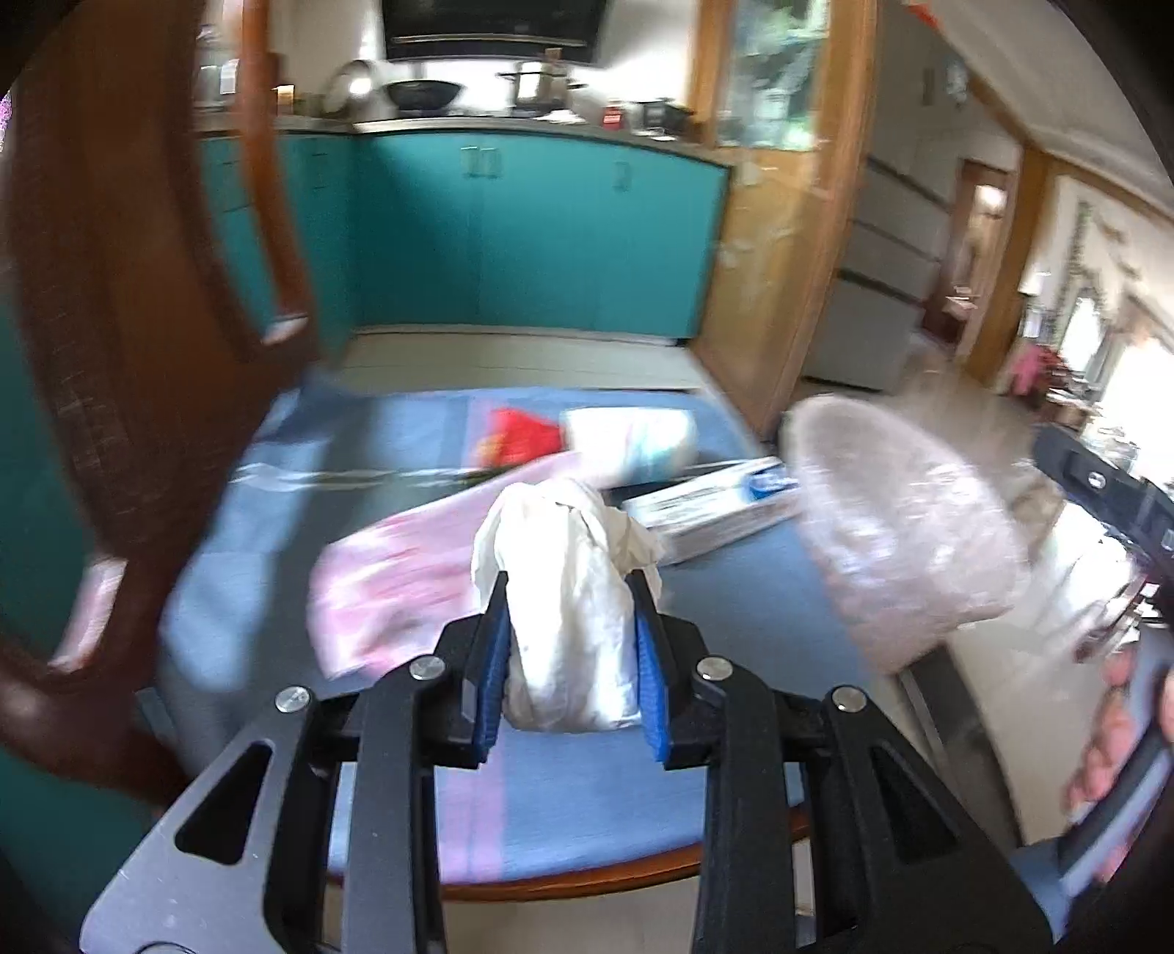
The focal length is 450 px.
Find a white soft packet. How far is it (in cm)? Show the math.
Location: (631, 437)
Edge pixels: (566, 448), (696, 446)
Span in pixels = √((696 - 566)² + (448 - 446)²) = 130 px
Real span ≈ 9.6 cm
Distance from the camera = focal length × real span / span in pixels = 450 × 9.6 / 130 = 33.2 cm
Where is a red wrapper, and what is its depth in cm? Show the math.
Location: (521, 432)
Edge pixels: (486, 438), (563, 438)
Span in pixels = 563 - 486 = 77 px
Real span ≈ 5.4 cm
Distance from the camera = focal length × real span / span in pixels = 450 × 5.4 / 77 = 31.6 cm
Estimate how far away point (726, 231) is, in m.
1.366
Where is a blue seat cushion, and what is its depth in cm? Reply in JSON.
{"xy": [243, 514], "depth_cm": 27.5}
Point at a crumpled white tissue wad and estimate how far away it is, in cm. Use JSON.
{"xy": [571, 624], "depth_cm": 9.1}
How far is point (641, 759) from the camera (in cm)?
18.3
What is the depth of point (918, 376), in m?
2.094
